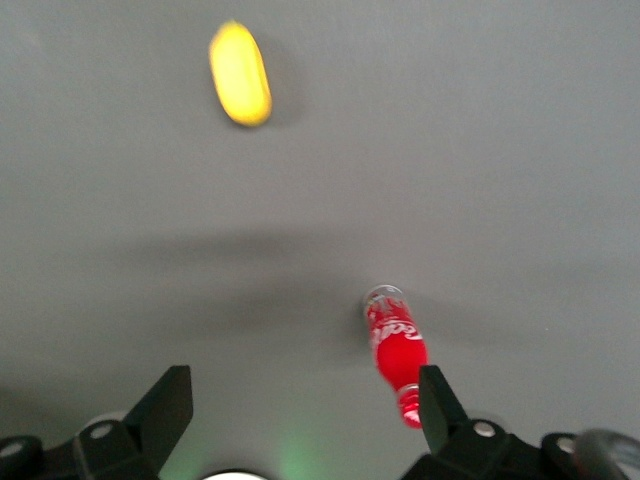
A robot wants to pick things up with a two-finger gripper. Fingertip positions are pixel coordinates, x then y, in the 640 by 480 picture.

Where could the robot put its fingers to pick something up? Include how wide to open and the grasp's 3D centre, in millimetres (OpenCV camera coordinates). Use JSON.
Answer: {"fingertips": [[209, 84], [277, 71]], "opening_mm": 66, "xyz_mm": [-77, -155, 365]}

